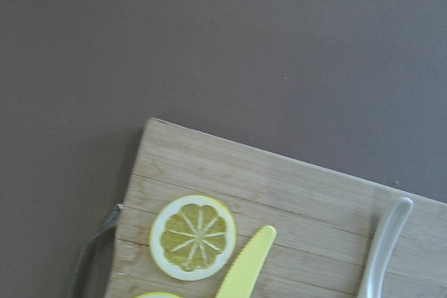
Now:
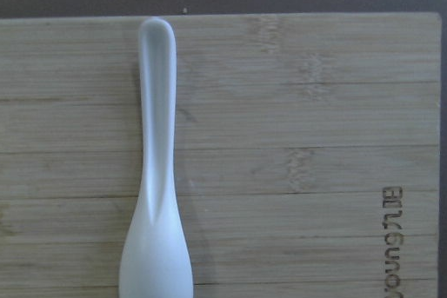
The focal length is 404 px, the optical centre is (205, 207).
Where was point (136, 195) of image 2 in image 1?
[351, 294]
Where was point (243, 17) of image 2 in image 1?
[438, 203]
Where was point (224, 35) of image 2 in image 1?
[426, 210]
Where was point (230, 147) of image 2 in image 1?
[411, 278]
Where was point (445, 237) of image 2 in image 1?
out of view
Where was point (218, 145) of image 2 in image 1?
[405, 275]
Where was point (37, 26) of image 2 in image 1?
[326, 172]
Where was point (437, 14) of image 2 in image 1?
out of view
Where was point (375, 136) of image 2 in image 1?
out of view
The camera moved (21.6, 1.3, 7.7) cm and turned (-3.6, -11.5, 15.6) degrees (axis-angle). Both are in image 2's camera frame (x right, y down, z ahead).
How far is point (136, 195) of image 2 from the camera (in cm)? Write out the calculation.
Match in image 1: (351, 294)
Lens distortion: small
Without the rotation = (351, 294) rotated by (3.6, 11.5, -15.6) degrees = (466, 218)
Disparity in x = 466 - 136 = 330 px
Pixels from centre = 466 - 205 = 261 px
Depth = (focal length * move right - pixels from centre * move ahead) / disparity = (404 * 21.6 - 261 * 7.7) / 330 = (8726.4 - 2009.7) / 330 = 6716.7 / 330 = 20.4 cm
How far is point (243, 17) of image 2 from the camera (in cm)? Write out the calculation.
Match in image 1: (438, 203)
Lens distortion: small
Without the rotation = (438, 203) rotated by (3.6, 11.5, -15.6) degrees = (548, 90)
Disparity in x = 548 - 243 = 305 px
Pixels from centre = 548 - 205 = 343 px
Depth = (focal length * move right - pixels from centre * move ahead) / disparity = (404 * 21.6 - 343 * 7.7) / 305 = (8726.4 - 2641.1) / 305 = 6085.3 / 305 = 20.0 cm
